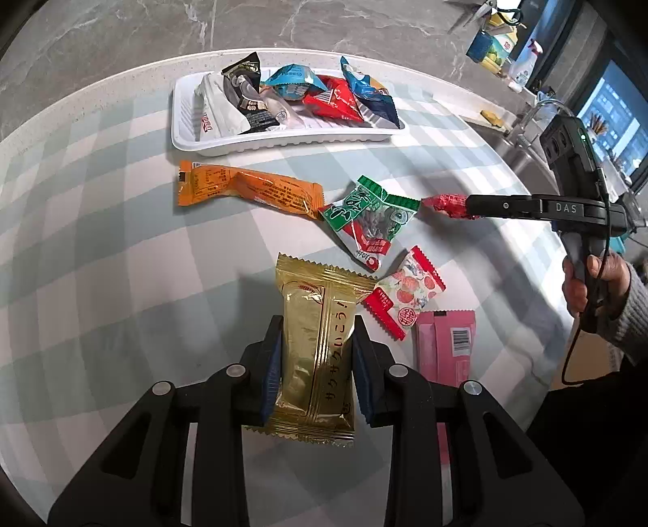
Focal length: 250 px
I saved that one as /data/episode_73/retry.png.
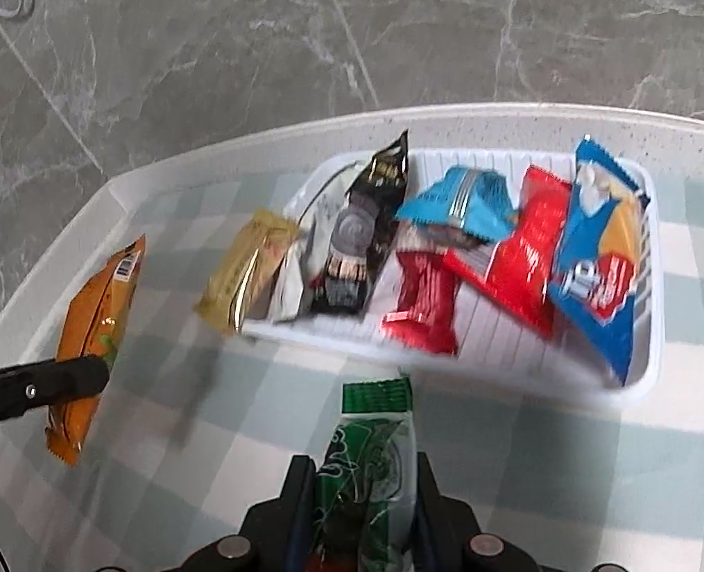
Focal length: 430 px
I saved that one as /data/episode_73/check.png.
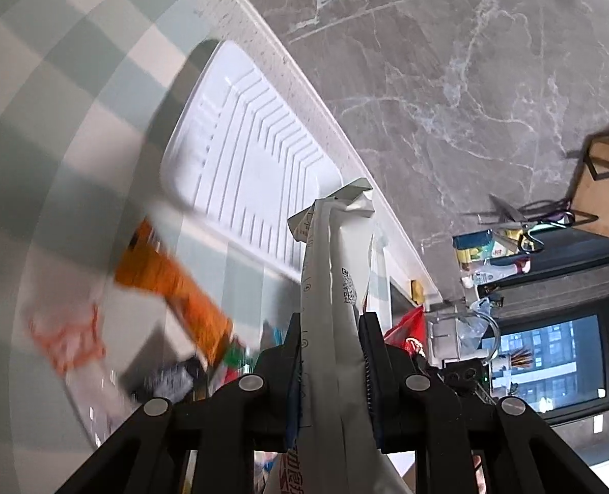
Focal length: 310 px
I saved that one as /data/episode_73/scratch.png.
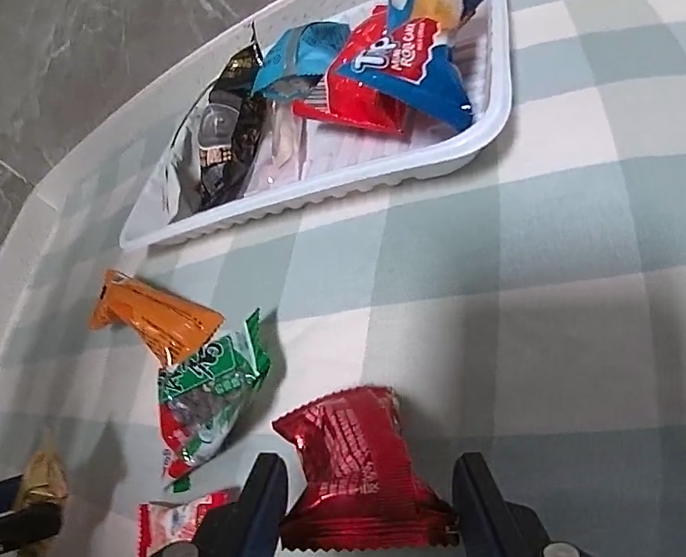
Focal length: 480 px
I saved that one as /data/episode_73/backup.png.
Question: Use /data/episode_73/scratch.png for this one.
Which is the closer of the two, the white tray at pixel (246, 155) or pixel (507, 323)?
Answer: the white tray at pixel (246, 155)

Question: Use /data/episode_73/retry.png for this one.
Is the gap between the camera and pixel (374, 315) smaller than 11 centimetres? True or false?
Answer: false

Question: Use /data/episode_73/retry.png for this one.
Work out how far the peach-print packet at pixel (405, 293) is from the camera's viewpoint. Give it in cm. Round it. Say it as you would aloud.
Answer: nineteen centimetres

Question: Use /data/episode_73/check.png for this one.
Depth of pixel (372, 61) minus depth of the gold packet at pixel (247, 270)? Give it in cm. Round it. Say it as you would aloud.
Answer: five centimetres

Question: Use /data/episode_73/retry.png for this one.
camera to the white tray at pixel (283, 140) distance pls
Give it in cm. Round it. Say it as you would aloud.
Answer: twenty-five centimetres

